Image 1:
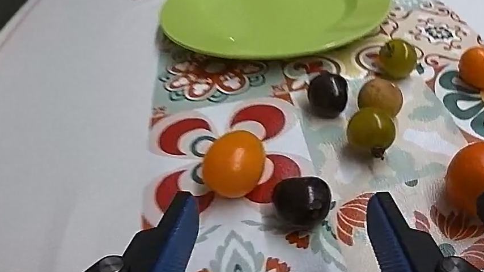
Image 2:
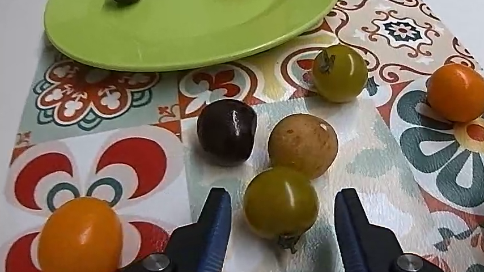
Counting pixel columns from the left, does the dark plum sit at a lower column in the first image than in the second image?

no

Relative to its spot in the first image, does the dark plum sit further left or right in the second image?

left

